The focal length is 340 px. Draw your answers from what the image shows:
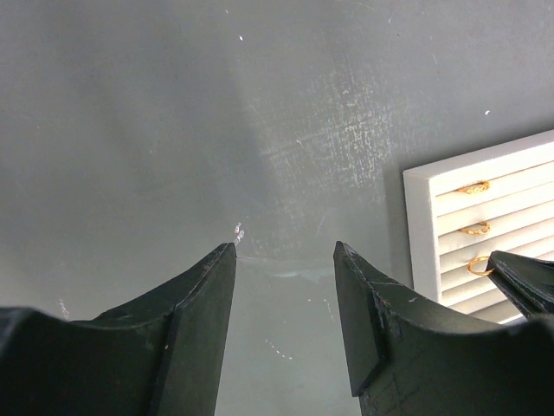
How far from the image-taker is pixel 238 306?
9.16 inches

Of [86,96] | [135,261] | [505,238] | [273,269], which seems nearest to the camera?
[86,96]

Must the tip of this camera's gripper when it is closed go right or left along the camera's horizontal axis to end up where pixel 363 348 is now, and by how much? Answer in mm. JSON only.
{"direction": "right", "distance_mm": 22}

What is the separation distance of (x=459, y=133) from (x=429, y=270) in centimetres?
10.2

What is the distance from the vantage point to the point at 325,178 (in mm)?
225

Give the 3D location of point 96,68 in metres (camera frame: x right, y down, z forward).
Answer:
(-0.098, -0.074, 0.177)

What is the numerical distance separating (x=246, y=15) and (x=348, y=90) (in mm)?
75

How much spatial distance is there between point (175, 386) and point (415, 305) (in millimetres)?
58

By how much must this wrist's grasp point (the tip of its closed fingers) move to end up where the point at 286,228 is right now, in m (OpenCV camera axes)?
(0.002, -0.006, 0.078)

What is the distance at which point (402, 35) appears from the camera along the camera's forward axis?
0.702ft

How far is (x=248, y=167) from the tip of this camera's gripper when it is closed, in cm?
7.9

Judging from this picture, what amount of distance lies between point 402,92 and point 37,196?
9.04 inches

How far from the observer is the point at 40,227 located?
7.44 inches

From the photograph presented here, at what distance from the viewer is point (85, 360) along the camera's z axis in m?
0.05

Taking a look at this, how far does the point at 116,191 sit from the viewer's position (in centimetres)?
19.5

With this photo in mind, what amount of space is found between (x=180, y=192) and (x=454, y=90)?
0.649ft

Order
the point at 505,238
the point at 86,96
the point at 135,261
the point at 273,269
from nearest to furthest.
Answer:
1. the point at 86,96
2. the point at 135,261
3. the point at 273,269
4. the point at 505,238

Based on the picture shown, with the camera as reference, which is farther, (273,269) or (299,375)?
(299,375)

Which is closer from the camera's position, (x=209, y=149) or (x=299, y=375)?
(x=209, y=149)

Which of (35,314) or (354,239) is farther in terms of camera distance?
(354,239)

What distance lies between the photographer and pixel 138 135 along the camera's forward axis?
0.19m

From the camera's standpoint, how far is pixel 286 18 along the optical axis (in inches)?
7.65

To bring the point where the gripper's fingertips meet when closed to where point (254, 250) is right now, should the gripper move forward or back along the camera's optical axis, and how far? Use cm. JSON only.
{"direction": "forward", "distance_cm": 7.6}

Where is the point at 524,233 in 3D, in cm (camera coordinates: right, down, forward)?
(19.2, 2.0, 26.5)

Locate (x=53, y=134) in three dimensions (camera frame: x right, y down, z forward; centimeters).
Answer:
(-12.2, -4.0, 17.9)

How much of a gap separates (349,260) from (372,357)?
41mm

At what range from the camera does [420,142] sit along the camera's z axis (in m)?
0.24
